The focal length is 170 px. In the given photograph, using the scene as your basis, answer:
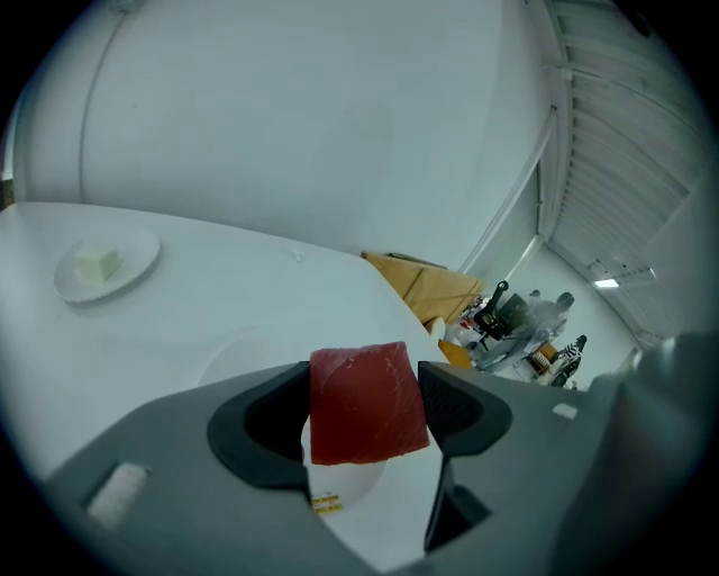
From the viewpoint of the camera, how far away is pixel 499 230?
1.522 m

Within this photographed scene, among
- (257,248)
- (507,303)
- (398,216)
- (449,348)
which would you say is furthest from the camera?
(507,303)

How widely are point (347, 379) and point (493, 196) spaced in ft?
4.124

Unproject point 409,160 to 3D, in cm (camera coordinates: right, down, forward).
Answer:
(15.7, -39.2, 46.5)

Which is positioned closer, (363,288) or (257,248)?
(257,248)

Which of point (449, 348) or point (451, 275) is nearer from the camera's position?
point (451, 275)

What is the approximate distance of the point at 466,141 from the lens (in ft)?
1.598

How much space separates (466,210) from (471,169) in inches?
9.18

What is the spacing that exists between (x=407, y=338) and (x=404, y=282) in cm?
53.0

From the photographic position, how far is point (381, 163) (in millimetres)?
437

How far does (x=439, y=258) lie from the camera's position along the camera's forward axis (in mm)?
948

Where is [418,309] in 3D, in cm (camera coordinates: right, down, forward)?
(38.3, 18.2, 108.0)

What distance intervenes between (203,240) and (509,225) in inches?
101.28

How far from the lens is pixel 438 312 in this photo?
137.9cm

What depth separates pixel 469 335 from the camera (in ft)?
5.722

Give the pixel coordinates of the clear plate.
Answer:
(253, 349)

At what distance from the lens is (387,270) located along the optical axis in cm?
64.1

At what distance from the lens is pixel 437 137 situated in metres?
0.441
